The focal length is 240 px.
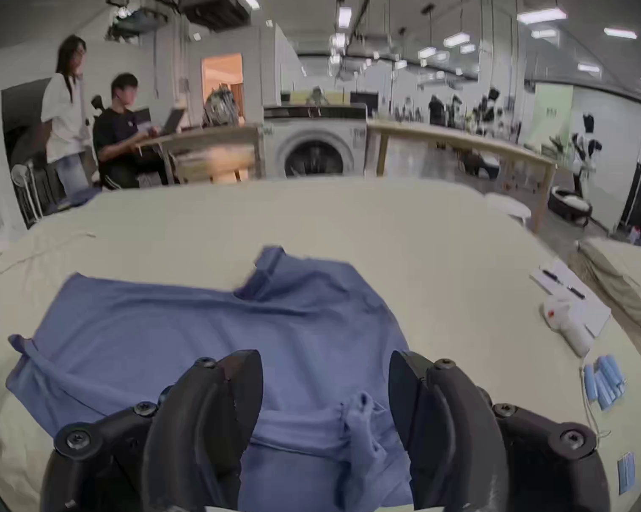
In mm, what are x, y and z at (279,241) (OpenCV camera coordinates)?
(-85, -31, 499)

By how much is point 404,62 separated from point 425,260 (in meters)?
8.301

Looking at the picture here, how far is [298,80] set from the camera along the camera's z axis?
630.1 centimetres

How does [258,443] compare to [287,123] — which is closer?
[258,443]

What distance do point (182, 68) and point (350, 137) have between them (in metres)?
6.048

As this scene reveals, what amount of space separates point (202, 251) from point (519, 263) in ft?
2.304

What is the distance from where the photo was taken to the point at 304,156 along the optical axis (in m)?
1.336

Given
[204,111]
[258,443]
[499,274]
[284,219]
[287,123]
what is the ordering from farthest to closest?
[204,111] → [287,123] → [284,219] → [499,274] → [258,443]

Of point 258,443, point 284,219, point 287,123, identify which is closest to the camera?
point 258,443

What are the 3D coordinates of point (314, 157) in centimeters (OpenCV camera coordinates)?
(-3.9, -58.1, 134.0)

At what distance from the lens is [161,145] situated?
1.419 m

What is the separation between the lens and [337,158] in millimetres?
1334

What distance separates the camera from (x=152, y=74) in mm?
3716

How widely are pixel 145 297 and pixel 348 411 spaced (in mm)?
356

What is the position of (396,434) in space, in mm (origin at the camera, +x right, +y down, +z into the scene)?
(76, 183, 195)

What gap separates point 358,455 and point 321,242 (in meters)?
0.387

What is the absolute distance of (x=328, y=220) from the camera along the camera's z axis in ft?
1.891

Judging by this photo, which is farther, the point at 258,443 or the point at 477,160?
the point at 477,160

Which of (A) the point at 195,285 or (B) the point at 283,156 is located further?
(B) the point at 283,156

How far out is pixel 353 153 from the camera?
4.280 feet

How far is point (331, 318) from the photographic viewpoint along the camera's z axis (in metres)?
0.317

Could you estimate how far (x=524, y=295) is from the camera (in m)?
0.347

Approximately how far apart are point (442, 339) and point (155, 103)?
6837mm
